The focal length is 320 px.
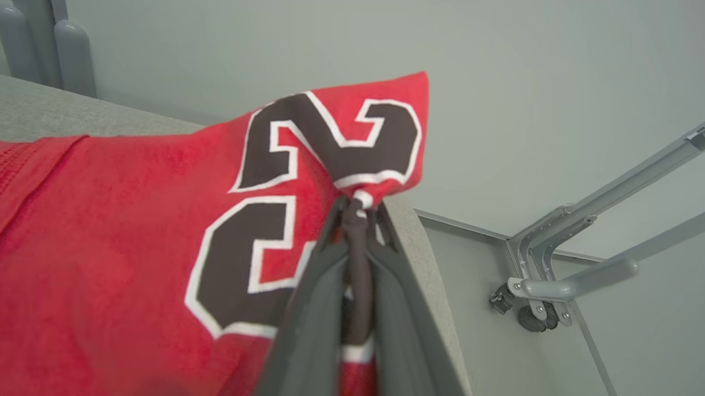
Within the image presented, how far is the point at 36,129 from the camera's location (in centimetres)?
18.1

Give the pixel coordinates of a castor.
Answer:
(530, 321)

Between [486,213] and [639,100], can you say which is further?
[486,213]

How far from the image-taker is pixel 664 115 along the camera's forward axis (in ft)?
1.69

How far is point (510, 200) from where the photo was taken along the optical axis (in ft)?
2.41

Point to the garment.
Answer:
[113, 247]

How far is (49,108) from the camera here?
19.5cm

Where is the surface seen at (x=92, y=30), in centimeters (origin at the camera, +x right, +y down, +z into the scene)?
(-33.5, -21.6, 38.6)

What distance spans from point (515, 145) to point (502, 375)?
45.9 cm

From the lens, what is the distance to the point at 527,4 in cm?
38.3

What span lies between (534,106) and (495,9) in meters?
0.20

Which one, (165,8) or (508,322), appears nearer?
(165,8)

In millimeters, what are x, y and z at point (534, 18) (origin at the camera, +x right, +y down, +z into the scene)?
(246, -244, 397)

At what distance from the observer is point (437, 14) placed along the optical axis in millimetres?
392

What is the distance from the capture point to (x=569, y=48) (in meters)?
0.43

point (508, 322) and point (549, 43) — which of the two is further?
point (508, 322)

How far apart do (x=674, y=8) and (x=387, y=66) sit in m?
0.41

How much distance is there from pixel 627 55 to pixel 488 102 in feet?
0.70

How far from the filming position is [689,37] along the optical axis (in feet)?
1.36
